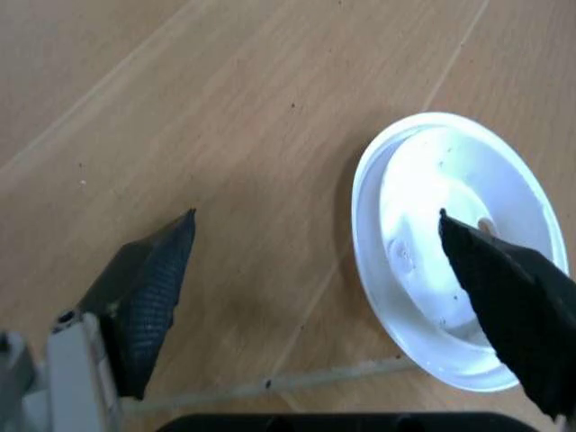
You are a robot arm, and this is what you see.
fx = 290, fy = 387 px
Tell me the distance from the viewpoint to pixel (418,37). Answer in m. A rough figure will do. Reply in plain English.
Maybe 0.19 m.
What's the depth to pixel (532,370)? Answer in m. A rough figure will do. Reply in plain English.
Maybe 0.08 m.
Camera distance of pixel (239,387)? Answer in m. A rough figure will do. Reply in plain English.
I'd say 0.12 m.
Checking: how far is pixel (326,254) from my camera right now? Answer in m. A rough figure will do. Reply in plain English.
About 0.14 m from the camera.
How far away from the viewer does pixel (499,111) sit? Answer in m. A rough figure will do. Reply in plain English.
Its depth is about 0.17 m.
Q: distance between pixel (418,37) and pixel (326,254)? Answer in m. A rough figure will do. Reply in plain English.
It comes to 0.13 m.
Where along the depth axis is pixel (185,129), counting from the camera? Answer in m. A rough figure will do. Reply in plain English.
Around 0.15 m.
